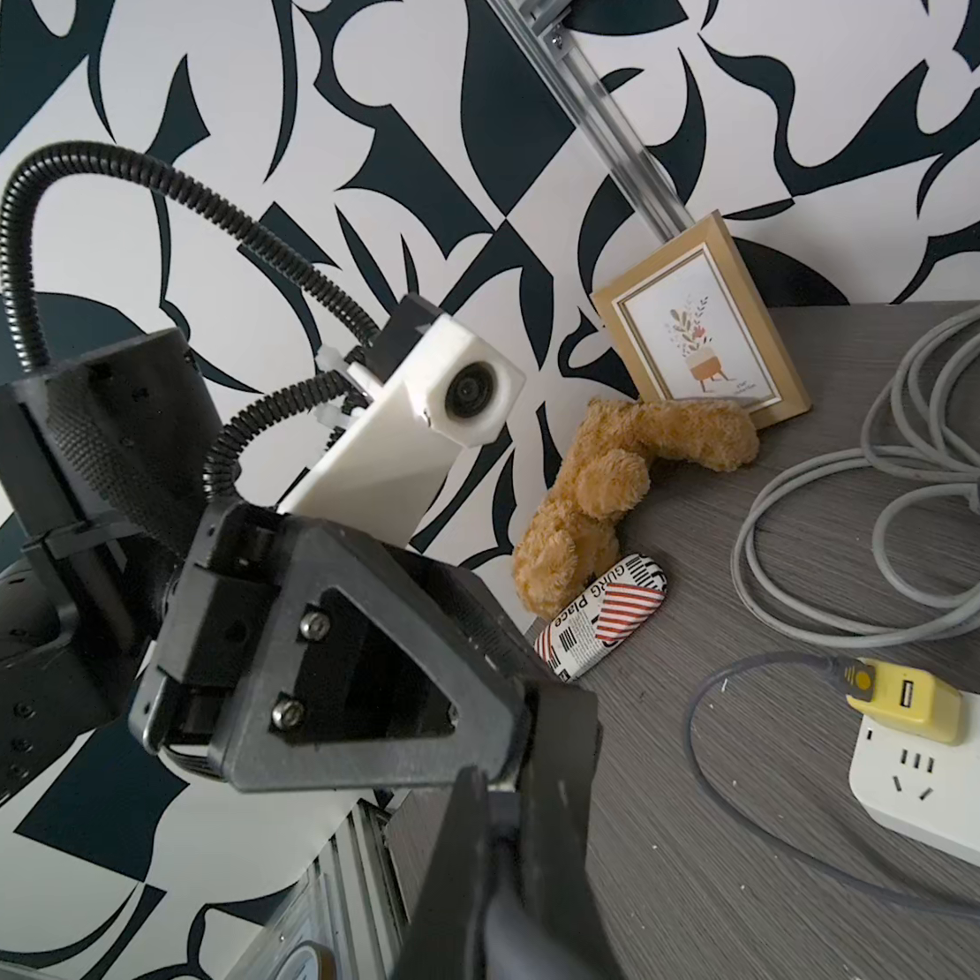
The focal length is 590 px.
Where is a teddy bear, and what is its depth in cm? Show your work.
Position in the image: (691, 430)
Opposite edges: (513, 555), (711, 399)
Apparent span = √((711 − 513)² + (555 − 399)²) = 252 px
True span ≈ 24.3 cm
Distance = focal length × true span / apparent span = 590 × 24.3 / 252 = 56.9 cm
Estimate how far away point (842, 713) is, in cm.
38.5
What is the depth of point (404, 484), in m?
0.204
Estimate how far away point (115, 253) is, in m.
0.513
